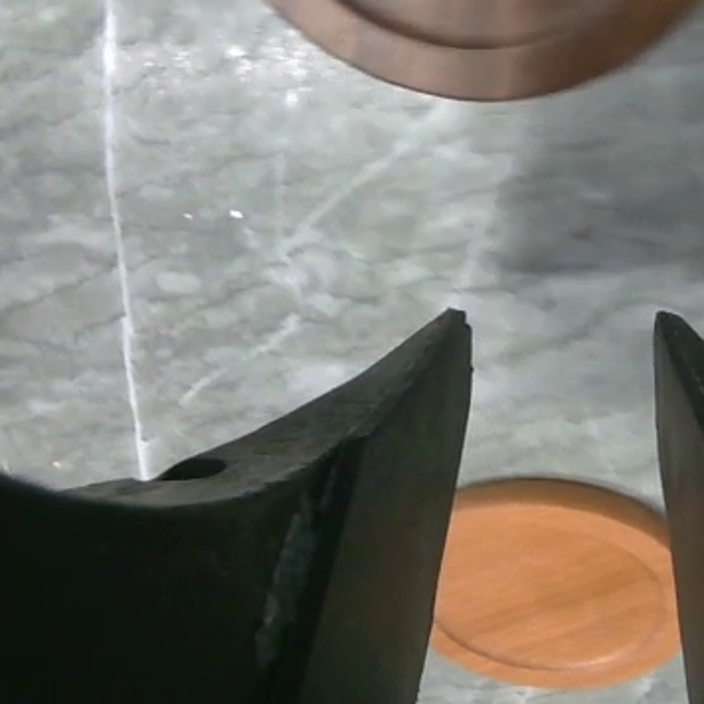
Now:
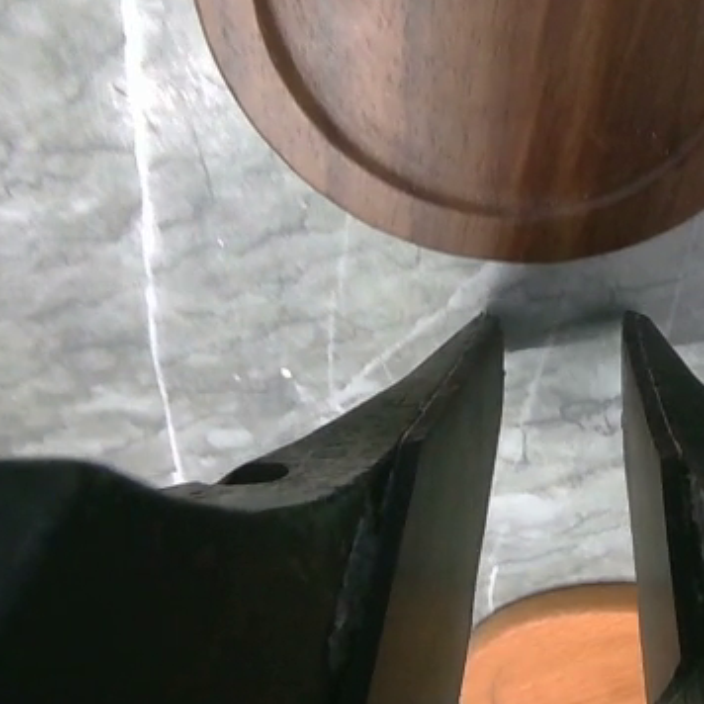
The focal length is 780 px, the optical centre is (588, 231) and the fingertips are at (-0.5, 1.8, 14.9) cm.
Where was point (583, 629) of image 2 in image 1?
[514, 522]
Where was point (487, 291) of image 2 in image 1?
[434, 137]
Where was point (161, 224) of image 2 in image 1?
[122, 40]
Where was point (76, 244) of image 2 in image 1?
[40, 56]
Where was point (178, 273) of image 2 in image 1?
[137, 96]
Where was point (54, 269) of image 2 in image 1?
[18, 82]
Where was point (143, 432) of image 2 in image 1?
[96, 269]
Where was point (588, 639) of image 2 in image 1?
[519, 535]
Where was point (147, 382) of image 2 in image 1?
[101, 214]
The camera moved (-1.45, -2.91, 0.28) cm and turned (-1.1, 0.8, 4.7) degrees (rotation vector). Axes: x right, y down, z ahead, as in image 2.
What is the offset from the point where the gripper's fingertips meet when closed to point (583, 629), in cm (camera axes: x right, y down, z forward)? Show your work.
Same point in image 1: (514, 522)
Lens distortion: small
With the camera's turn undone = (514, 522) rotated by (1.1, -0.8, -4.7) degrees = (527, 511)
Shift in y = 511 - 629 = -118 px
Pixels from centre = 511 - 231 = 280 px
Depth = (focal length * move down - pixels from centre * move ahead) / shift = (780 * (-2.91) - 280 * 0.28) / (-118) = (-2269.8 - 78.4) / (-118) = -2348.2 / (-118) = 19.9 cm
Right of the camera = (x - centre x) * depth / focal length = (583 - 588) * 19.9 / 780 = -0.1 cm
Down from the camera = (y - centre y) * depth / focal length = (629 - 231) * 19.9 / 780 = 10.2 cm
From the fingertips = (right, down, depth) - fingertips = (-0.1, 10.2, 19.9) - (-0.5, 1.8, 14.9) = (0.4, 8.4, 5.0) cm
If I closed now, would that point be between the fingertips? no
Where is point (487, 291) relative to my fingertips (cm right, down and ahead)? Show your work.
Same point in image 1: (434, 137)
Lens distortion: small
With the camera's turn undone = (434, 137) rotated by (1.1, -0.8, -4.7) degrees = (414, 135)
Shift in y = 135 - 291 = -156 px
Pixels from centre = 135 - 231 = -96 px
Depth = (focal length * move down - pixels from centre * move ahead) / shift = (780 * (-2.91) - (-96) * 0.28) / (-156) = (-2269.8 - (-26.88)) / (-156) = -2242.92 / (-156) = 14.4 cm
Right of the camera = (x - centre x) * depth / focal length = (487 - 588) * 14.4 / 780 = -1.9 cm
Down from the camera = (y - centre y) * depth / focal length = (291 - 231) * 14.4 / 780 = 1.1 cm
From the fingertips = (right, down, depth) - fingertips = (-1.9, 1.1, 14.4) - (-0.5, 1.8, 14.9) = (-1.4, -0.7, -0.5) cm
If I closed now, would that point be between the fingertips? yes
